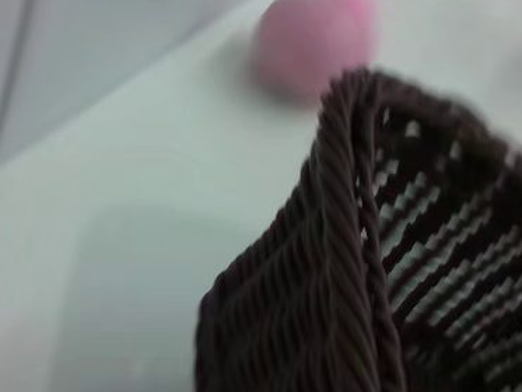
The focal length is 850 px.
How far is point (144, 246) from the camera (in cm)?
38.3
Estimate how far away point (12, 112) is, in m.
0.362
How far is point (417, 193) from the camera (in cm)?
33.9
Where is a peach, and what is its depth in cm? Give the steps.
Position in the image: (317, 34)
Edge pixels: (251, 44), (374, 44)
Apparent size = 374 - 251 = 123 px
Real size ≈ 6.6 cm
Distance = focal length · real size / apparent size = 850 · 6.6 / 123 = 45.6 cm
